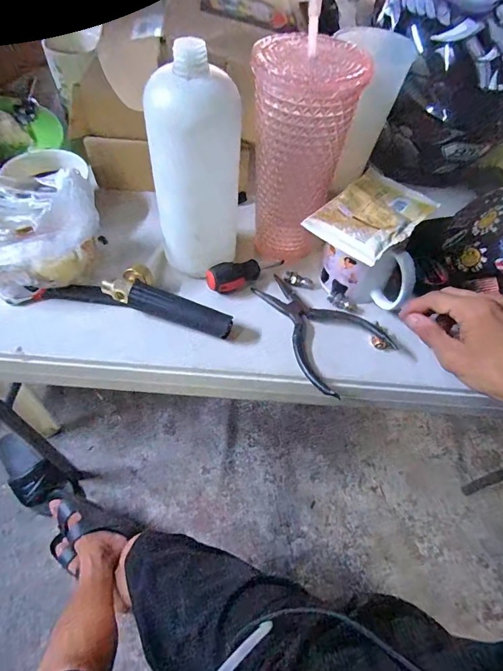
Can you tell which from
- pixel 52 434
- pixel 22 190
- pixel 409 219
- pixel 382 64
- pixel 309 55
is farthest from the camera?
pixel 52 434

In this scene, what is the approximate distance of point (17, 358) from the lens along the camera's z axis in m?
0.38

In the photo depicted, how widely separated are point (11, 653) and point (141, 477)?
41.6 cm

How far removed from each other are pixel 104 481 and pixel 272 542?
45.2 cm

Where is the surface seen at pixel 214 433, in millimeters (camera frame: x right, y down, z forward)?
(-102, 273, 1065)

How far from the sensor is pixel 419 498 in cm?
101.4

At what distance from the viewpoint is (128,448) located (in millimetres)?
1030

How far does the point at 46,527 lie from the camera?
92.5 centimetres

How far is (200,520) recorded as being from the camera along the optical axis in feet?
3.14

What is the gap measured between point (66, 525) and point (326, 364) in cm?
74.3

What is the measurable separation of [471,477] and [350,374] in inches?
34.56

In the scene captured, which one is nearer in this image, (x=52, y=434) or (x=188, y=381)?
(x=188, y=381)

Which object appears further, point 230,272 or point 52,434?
point 52,434

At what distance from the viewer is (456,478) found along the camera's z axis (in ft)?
3.42

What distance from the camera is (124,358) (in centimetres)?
39.0

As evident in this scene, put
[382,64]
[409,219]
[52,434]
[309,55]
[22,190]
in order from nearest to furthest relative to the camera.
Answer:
[309,55]
[409,219]
[22,190]
[382,64]
[52,434]

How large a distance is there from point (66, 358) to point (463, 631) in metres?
1.03

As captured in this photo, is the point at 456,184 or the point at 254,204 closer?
the point at 254,204

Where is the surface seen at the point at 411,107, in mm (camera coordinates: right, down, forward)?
(208, -296, 498)

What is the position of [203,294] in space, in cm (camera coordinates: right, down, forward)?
(-5.4, -4.7, 43.3)

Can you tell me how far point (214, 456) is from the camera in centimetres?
103.9

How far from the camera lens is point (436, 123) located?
1.613 ft

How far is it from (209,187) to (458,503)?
1051mm
